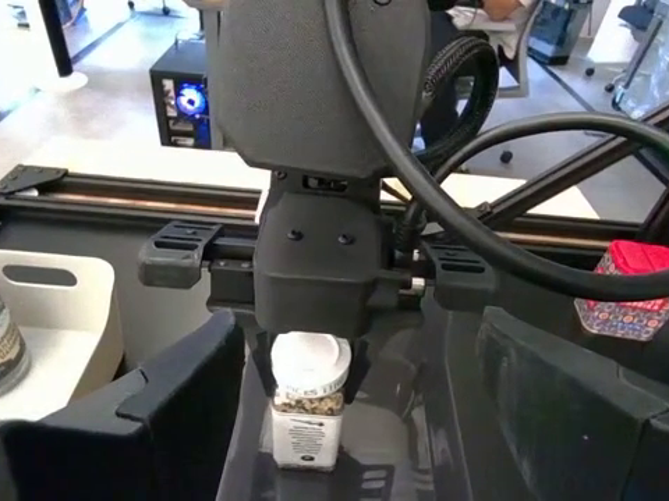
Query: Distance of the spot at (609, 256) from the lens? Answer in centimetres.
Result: ~40.8 centimetres
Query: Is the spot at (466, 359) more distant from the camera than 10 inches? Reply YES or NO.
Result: YES
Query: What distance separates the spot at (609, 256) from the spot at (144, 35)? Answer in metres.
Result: ~4.314 metres
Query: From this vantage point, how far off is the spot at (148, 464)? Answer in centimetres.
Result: ~5.6 centimetres
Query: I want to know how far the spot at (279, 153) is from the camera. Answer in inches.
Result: ~5.4 inches
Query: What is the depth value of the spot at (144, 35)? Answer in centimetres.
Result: ~381.6 centimetres
